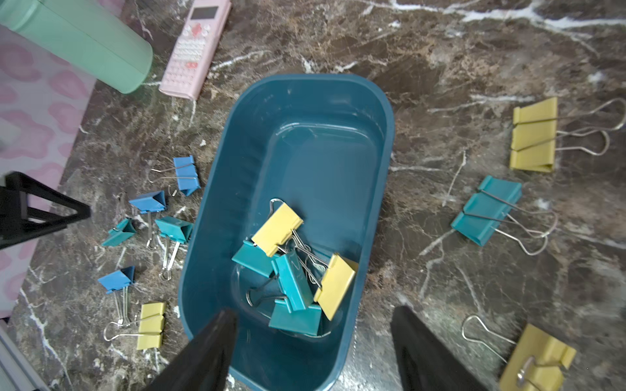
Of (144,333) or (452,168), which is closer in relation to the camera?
(452,168)

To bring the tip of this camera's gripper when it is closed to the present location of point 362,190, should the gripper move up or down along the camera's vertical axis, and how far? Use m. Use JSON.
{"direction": "up", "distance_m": 0.056}

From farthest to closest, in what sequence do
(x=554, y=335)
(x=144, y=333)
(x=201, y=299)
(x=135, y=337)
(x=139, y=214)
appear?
(x=139, y=214)
(x=135, y=337)
(x=144, y=333)
(x=201, y=299)
(x=554, y=335)

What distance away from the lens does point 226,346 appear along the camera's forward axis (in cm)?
8.6

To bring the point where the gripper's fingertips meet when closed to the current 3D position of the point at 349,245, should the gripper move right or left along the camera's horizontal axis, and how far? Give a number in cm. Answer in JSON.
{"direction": "right", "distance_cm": 3.9}

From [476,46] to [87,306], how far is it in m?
0.62

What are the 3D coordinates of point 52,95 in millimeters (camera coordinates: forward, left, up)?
(459, 542, 197)

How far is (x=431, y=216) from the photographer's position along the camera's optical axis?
0.667 feet

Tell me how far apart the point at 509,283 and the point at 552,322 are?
33 mm

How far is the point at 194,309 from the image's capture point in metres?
0.21

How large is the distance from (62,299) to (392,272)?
0.55 metres

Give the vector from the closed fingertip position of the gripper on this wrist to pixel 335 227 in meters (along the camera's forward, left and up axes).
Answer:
(0.135, -0.025, 0.020)

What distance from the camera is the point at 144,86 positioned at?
40.9 cm

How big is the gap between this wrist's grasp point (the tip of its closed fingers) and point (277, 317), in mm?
145

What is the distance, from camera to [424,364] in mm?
70

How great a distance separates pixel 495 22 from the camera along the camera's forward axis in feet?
0.70

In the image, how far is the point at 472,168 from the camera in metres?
0.20

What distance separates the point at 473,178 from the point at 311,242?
0.531ft

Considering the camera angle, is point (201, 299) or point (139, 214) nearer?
point (201, 299)

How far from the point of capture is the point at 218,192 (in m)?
0.23

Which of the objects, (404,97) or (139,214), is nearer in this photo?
(404,97)

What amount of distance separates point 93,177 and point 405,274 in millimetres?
553

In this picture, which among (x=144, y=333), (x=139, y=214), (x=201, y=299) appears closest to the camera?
(x=201, y=299)

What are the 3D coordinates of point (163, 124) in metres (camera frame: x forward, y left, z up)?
(0.368, 0.247, 0.112)

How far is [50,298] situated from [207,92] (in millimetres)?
451

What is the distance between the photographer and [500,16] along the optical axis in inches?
8.35

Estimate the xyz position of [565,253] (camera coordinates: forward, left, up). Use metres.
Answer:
(0.167, -0.195, -0.041)
